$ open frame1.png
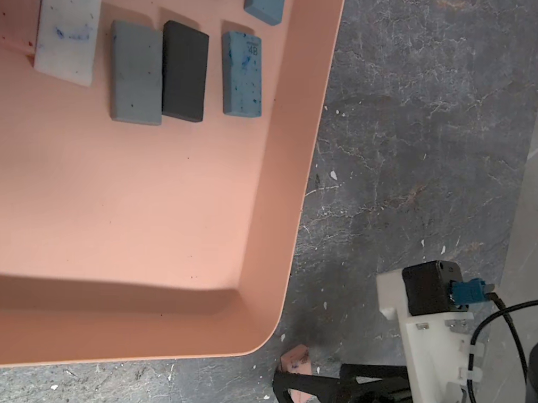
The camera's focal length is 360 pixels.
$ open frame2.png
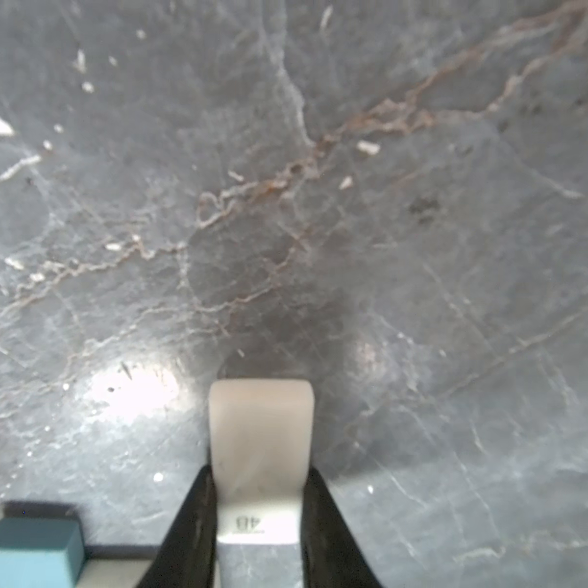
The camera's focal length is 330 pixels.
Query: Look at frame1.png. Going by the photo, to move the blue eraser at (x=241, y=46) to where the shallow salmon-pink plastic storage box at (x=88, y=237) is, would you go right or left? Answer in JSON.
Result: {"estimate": "left"}
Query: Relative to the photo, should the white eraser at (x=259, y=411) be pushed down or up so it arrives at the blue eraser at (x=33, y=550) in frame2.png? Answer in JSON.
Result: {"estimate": "down"}
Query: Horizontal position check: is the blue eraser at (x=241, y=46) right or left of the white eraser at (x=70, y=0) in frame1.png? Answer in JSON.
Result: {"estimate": "right"}
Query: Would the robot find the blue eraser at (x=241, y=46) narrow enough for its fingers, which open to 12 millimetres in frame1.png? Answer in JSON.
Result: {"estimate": false}
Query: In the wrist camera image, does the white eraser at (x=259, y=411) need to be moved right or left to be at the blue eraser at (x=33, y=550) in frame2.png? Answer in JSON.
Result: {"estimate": "left"}
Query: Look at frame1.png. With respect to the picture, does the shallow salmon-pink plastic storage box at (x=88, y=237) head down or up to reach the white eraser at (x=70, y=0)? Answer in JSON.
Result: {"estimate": "up"}
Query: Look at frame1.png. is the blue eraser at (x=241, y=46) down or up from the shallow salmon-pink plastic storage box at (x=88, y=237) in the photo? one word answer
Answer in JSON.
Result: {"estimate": "up"}
